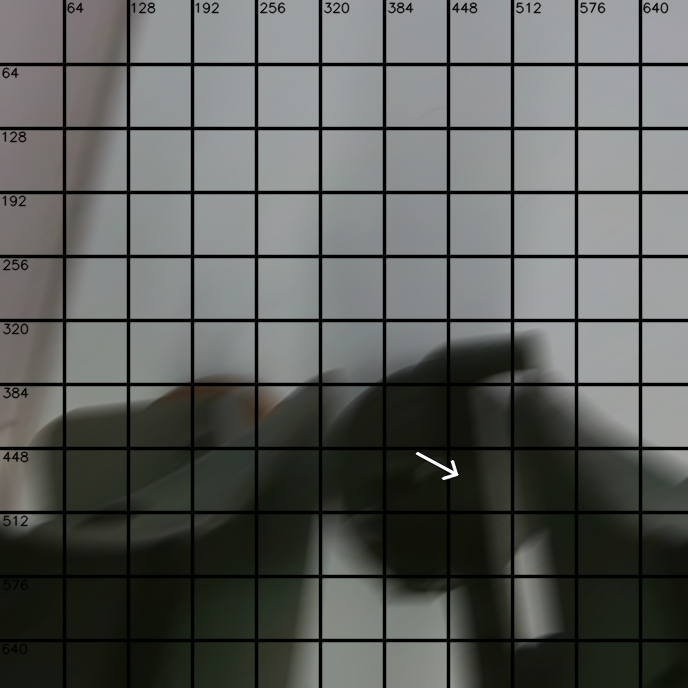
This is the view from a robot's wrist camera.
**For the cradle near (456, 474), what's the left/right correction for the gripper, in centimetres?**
Right by 0.7 centimeters.

